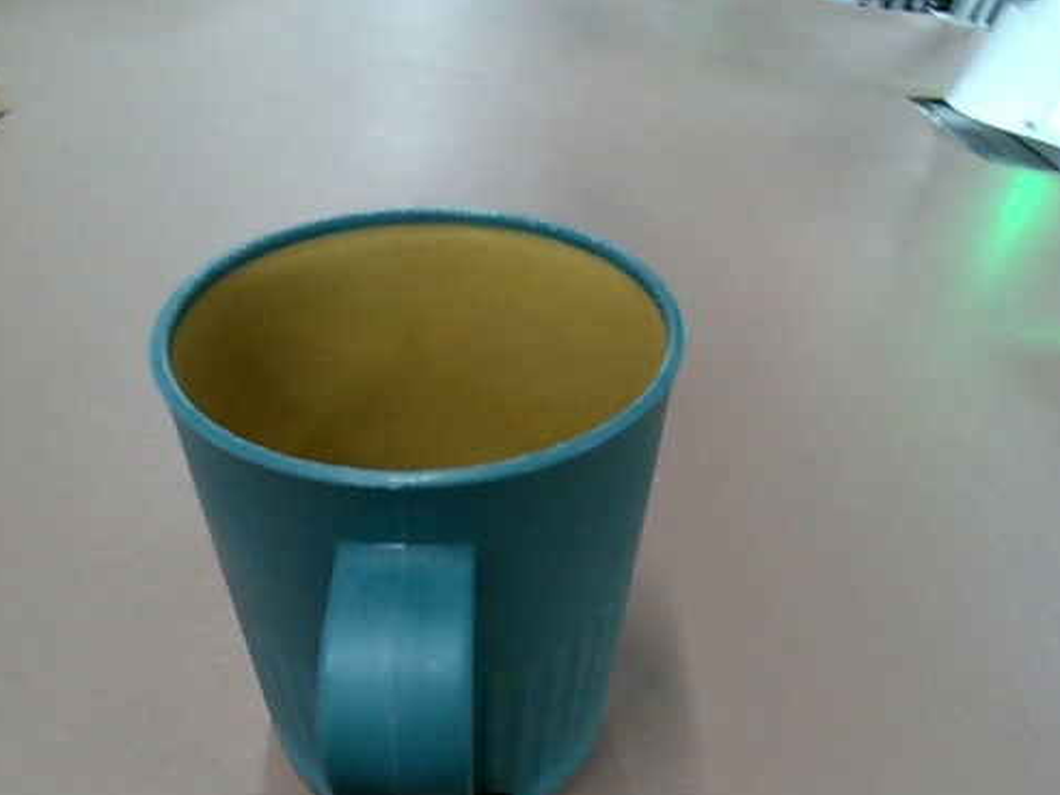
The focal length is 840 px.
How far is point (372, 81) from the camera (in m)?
0.610
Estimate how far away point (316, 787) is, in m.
0.167
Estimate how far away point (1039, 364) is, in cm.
37.1
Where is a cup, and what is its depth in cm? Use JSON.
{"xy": [415, 398], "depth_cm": 16.8}
